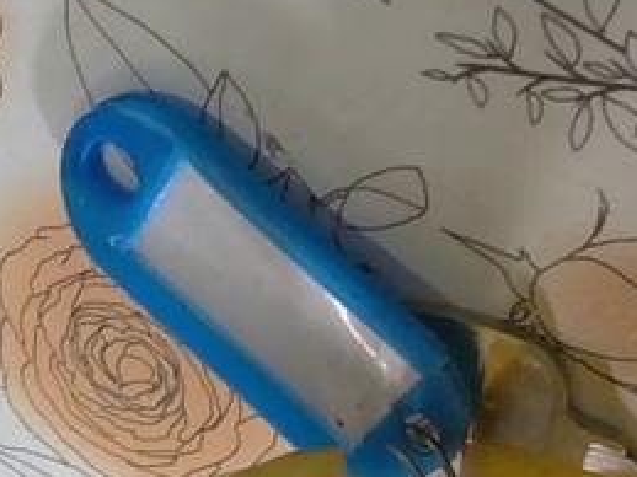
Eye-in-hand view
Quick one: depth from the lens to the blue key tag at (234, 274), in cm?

9.4 centimetres

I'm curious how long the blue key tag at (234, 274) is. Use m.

0.049 metres

